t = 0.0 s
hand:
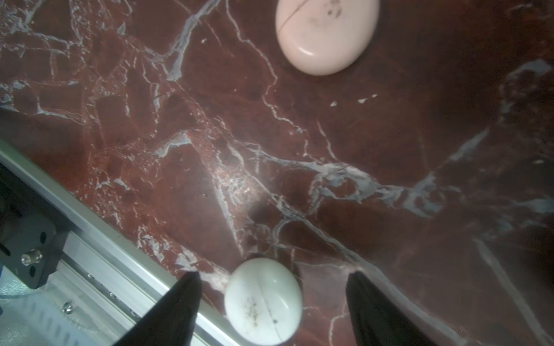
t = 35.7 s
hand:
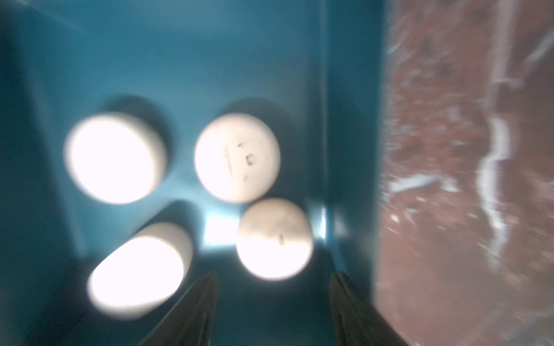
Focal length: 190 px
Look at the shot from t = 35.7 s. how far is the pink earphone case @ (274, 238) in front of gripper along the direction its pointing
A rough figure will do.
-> 0.03 metres
